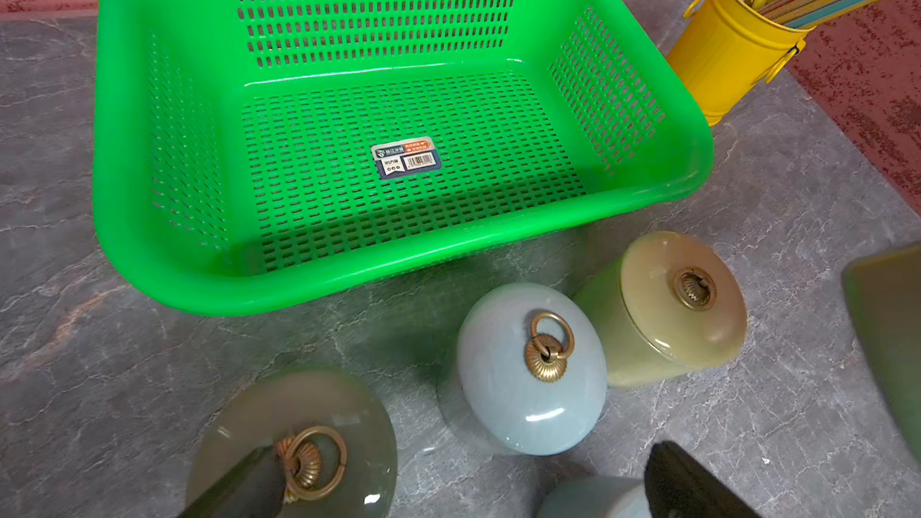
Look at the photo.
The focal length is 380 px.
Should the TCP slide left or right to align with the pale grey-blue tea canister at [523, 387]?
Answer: Right
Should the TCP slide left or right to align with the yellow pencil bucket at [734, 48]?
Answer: Right
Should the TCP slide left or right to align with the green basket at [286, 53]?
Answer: Left
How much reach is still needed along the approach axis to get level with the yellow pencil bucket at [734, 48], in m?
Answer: 0.343 metres
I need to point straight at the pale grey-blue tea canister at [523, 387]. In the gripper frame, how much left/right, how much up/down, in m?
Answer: 0.027 metres to the right / 0.047 metres down
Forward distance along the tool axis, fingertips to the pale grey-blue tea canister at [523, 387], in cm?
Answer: 6.9 centimetres
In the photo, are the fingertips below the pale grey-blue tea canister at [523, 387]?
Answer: Yes
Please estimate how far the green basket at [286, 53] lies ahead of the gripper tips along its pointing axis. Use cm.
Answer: 30.0 centimetres
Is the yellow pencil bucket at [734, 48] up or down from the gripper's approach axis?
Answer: Up
